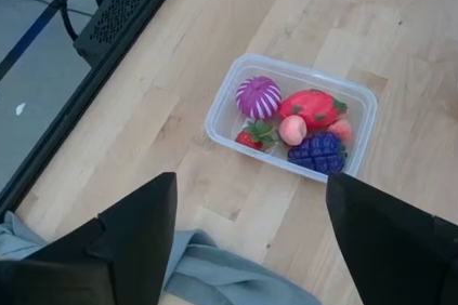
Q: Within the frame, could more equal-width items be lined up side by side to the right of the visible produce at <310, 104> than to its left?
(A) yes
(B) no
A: B
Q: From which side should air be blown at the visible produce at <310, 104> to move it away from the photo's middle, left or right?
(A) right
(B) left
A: B
